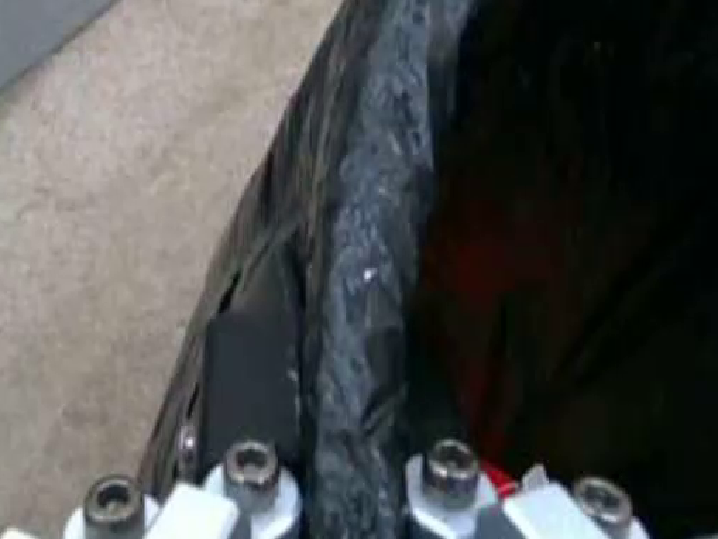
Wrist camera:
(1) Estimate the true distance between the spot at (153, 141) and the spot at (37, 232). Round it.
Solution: 10 cm
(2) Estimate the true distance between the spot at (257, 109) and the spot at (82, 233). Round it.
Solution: 16 cm
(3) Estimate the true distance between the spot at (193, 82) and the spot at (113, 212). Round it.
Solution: 12 cm
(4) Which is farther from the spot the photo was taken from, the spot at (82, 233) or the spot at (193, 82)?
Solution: The spot at (193, 82)
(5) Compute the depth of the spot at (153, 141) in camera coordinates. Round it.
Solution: 51 cm
